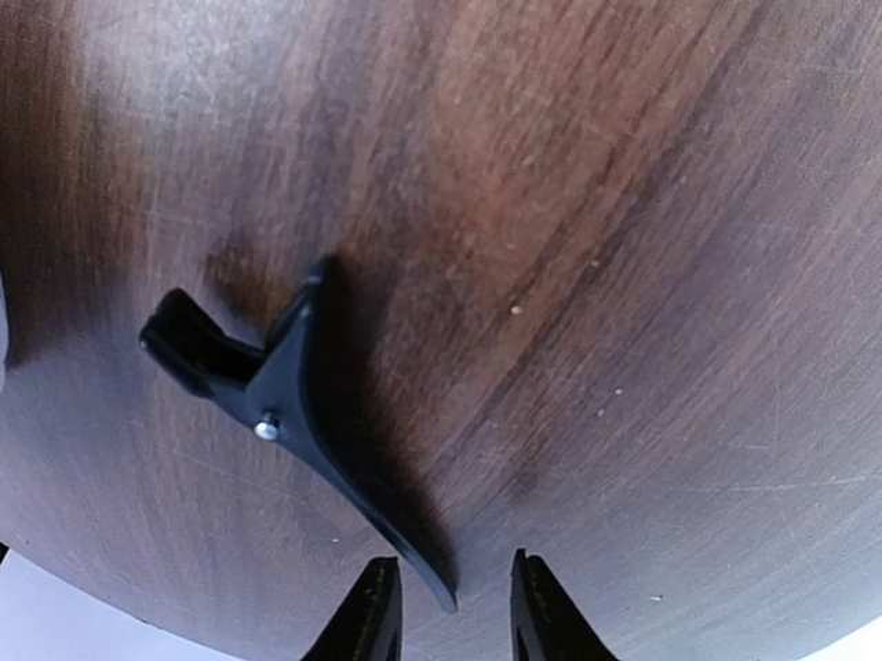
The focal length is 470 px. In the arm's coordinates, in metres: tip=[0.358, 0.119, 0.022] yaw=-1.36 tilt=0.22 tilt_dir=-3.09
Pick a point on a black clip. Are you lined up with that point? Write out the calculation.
Black clip: pixel (265, 386)
Spot straight below the gripper: (457, 531)
Offset right in the picture ≈ -0.024 m
Offset up in the picture ≈ 0.058 m
Picture right, in the arm's axes = (cos(yaw), sin(yaw)) = (cos(-1.36), sin(-1.36)) = (0.209, -0.978)
Picture up, in the arm's axes = (-sin(yaw), cos(yaw)) = (0.978, 0.209)
Move = offset right × picture right + offset up × picture up = -0.024 × (0.209, -0.978) + 0.058 × (0.978, 0.209) = (0.052, 0.036) m
New position = tip + move = (0.358, 0.119) + (0.052, 0.036) = (0.410, 0.155) m
Distance to move = √(0.052² + 0.036²) = 0.063 m
Lined up (within 0.02 m)? 0.063 ≥ 0.02, so no
